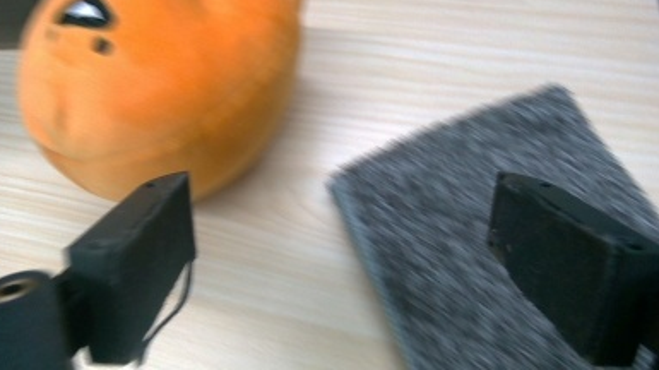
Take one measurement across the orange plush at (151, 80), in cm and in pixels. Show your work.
Physical size ≈ 11.1 cm
Edges: (17, 80), (293, 80)
Size in pixels = 293 - 17 = 276 px
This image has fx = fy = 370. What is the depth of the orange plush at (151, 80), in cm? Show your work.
Distance from the camera = focal length · physical size / size in pixels = 370 · 11.1 / 276 = 14.9 cm
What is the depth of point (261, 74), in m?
0.157
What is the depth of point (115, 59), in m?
0.134
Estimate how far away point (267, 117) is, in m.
0.170
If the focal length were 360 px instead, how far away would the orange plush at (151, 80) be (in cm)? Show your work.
Distance from the camera = focal length · physical size / size in pixels = 360 · 11.1 / 276 = 14.5 cm
